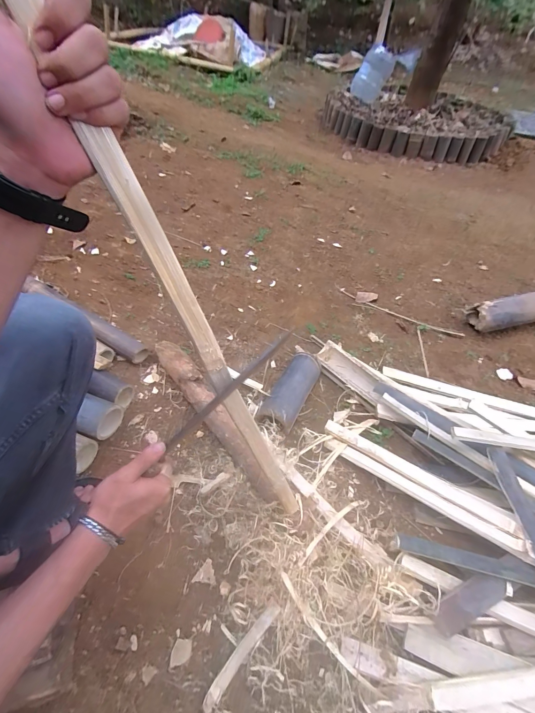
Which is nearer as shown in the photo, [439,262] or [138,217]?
[138,217]

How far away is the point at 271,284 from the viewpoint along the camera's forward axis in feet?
3.977

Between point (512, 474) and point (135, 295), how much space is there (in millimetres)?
1134

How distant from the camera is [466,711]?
49.2 cm

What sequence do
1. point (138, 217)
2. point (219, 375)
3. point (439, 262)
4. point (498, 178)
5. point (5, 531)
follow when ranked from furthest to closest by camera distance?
1. point (498, 178)
2. point (439, 262)
3. point (5, 531)
4. point (219, 375)
5. point (138, 217)

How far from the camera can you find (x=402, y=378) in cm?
94.0

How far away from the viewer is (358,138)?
239.7cm

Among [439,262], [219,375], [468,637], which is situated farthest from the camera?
[439,262]

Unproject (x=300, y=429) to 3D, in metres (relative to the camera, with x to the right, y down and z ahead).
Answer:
(0.084, 0.186, 0.811)

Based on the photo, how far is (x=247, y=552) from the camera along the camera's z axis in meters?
0.605

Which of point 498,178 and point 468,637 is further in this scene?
point 498,178

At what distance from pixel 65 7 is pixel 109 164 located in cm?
8.6

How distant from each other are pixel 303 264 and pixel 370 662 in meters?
1.174

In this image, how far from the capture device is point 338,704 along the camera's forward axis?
19.41 inches

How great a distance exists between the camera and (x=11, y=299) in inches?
11.68

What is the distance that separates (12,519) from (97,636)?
0.235 meters

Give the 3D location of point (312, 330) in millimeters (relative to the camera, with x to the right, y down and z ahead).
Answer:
(151, -85, 1061)

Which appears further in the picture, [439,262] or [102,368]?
[439,262]

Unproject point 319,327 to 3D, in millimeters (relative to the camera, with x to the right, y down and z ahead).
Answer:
(176, -99, 1077)

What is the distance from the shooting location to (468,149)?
84.40 inches

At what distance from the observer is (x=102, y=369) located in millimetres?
773

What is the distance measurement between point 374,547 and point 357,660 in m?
0.178

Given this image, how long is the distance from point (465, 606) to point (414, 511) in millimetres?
181
